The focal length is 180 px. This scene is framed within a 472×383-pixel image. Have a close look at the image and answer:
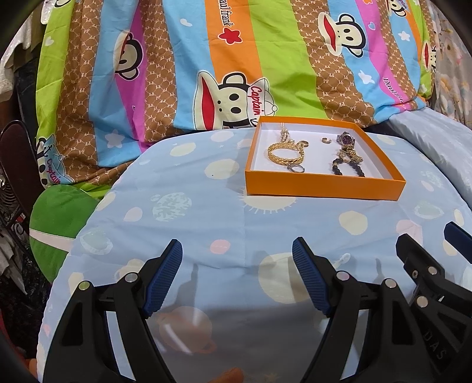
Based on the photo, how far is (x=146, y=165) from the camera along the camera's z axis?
1.000 ft

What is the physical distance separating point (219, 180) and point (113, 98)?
0.457 m

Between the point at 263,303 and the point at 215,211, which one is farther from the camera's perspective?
the point at 215,211

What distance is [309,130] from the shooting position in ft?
1.094

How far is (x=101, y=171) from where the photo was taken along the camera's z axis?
0.419 meters

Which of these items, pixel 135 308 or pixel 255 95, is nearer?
pixel 135 308

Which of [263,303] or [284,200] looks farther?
[284,200]

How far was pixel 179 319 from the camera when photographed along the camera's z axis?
0.112 m

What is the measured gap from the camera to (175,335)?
10.1 cm

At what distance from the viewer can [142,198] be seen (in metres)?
0.233

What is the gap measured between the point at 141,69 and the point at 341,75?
0.617 metres

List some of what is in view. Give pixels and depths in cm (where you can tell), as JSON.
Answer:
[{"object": "wristwatch", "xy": [344, 139], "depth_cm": 28.0}, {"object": "black bead bracelet", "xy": [348, 169]}, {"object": "small silver ring", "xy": [296, 168]}, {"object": "green cushion", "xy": [56, 218]}, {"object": "orange box", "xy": [322, 185], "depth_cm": 18.2}, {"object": "small gold ear ring", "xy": [325, 141]}]

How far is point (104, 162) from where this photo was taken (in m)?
0.424

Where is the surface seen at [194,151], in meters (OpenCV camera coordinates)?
(-0.074, -0.073, 0.318)

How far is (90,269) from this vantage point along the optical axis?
145 millimetres

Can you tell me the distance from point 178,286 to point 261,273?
7.2 centimetres

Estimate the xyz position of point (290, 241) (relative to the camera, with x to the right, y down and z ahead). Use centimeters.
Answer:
(5.0, 4.7, 15.7)

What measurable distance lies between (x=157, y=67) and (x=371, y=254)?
2.140ft
